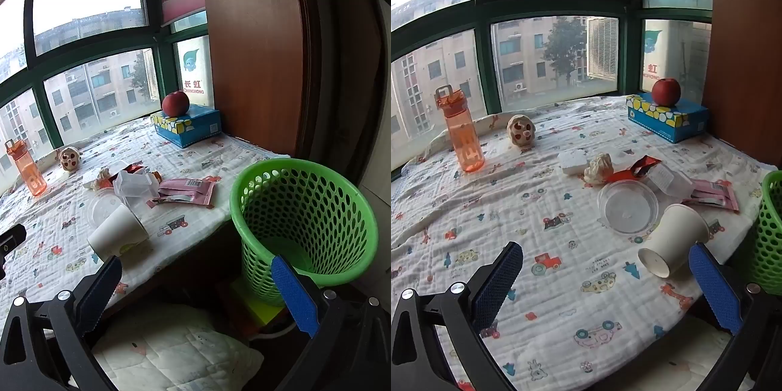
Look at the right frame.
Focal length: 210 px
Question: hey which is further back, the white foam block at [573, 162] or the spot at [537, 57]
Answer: the spot at [537, 57]

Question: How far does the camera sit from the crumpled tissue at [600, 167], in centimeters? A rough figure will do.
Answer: 38 cm

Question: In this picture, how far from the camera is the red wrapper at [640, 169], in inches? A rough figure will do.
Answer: 14 in

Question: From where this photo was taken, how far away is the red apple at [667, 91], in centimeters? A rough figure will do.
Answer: 48 cm

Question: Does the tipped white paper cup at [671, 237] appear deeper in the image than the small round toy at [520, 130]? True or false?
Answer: false

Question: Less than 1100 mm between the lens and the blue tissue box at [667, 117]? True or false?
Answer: true

